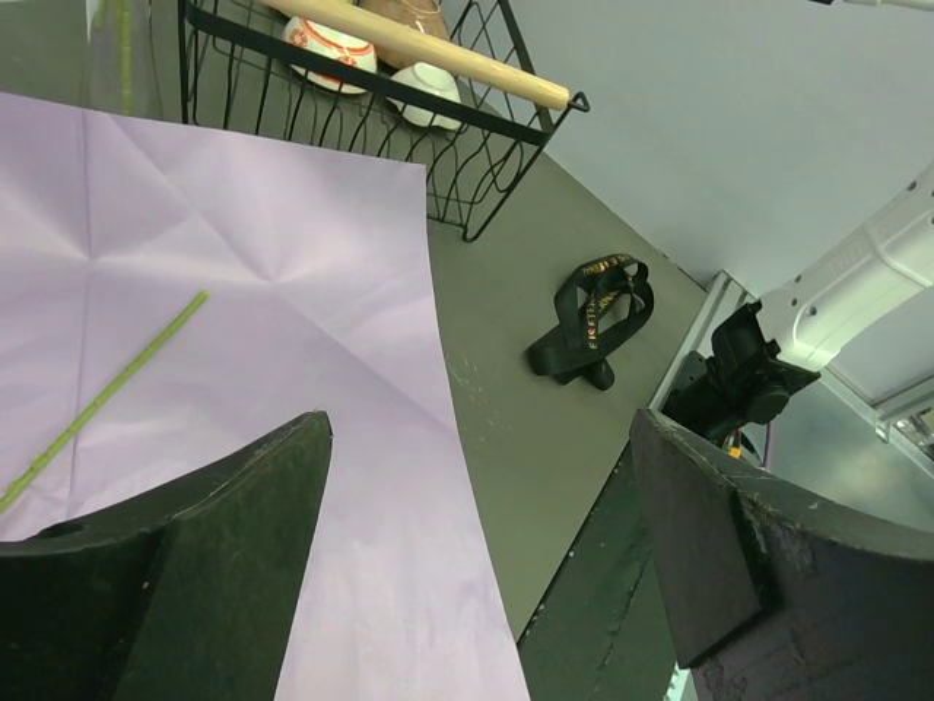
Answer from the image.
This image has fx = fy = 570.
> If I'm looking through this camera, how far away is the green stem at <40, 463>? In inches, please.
13.1
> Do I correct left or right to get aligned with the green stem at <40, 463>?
left
